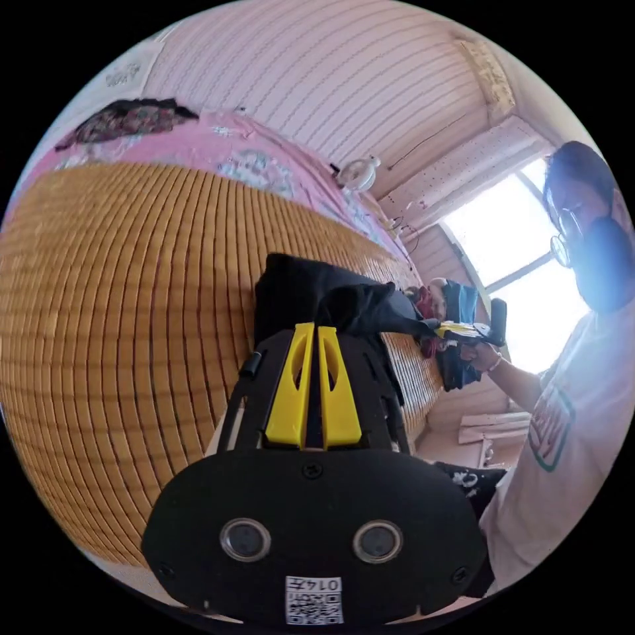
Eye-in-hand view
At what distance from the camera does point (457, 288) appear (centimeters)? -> 76.9 cm
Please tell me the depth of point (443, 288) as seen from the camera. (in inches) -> 32.2 in
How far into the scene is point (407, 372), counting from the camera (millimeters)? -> 692 mm
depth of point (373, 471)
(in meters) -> 0.045 m
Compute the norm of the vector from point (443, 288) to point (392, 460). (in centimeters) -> 100.7 cm
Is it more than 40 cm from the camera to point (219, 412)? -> Nope
